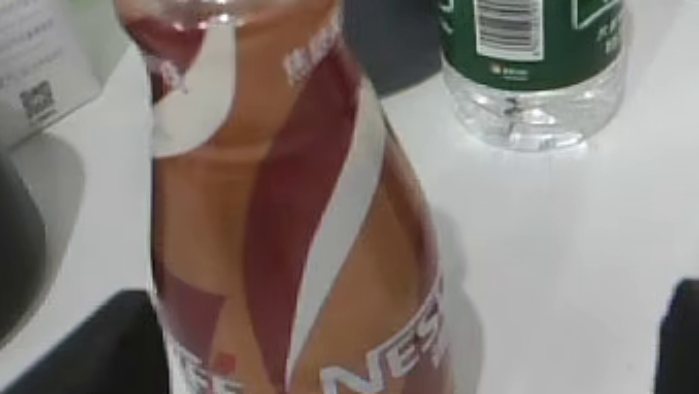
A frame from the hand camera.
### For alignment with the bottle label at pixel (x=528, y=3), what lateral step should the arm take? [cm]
It comes to 3.6 cm to the right.

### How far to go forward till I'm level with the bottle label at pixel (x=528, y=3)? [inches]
It's 7.0 in.

